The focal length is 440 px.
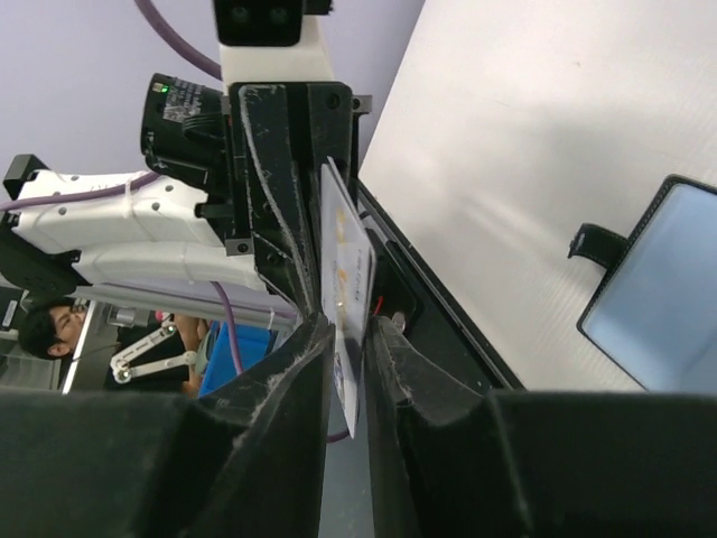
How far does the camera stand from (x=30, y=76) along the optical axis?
1.892 feet

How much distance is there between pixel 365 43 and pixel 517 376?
0.566 metres

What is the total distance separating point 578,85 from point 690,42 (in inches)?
2.93

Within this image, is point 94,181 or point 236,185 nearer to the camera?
point 236,185

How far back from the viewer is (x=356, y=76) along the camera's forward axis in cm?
69.6

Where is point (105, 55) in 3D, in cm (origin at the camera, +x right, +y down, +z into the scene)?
(-33.7, -28.3, 58.6)

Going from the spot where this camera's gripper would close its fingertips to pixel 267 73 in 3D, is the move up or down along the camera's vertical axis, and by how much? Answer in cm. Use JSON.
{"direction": "up", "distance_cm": 11.3}

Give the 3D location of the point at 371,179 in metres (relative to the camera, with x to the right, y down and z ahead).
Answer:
(0.023, -0.125, 0.643)

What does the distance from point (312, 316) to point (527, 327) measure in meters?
0.226

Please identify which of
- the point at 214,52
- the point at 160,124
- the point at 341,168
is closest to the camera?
the point at 341,168

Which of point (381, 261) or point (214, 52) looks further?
point (214, 52)

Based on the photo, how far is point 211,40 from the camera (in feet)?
2.049

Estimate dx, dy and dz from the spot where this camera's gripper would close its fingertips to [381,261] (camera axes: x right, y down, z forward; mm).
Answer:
(33, -23, 375)

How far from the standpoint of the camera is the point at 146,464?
0.099ft

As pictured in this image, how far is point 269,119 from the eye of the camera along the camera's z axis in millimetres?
208

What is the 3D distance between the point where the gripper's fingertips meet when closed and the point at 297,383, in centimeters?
6.7

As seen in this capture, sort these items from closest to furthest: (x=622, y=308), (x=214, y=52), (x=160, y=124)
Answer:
(x=622, y=308), (x=160, y=124), (x=214, y=52)

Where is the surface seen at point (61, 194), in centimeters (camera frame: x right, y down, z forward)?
(-25.6, -6.2, 37.8)

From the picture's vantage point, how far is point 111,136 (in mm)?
630

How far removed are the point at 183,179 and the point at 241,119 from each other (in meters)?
0.123

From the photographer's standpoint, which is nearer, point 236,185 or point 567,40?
point 236,185

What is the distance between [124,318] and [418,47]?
2.460 ft

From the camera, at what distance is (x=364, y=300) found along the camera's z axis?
5.06 inches

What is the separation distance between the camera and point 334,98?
216 mm

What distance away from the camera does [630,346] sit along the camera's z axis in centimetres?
23.4

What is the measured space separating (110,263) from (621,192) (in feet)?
1.444

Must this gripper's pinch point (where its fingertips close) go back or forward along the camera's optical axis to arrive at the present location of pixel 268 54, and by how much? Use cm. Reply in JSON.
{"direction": "forward", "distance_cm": 6.5}
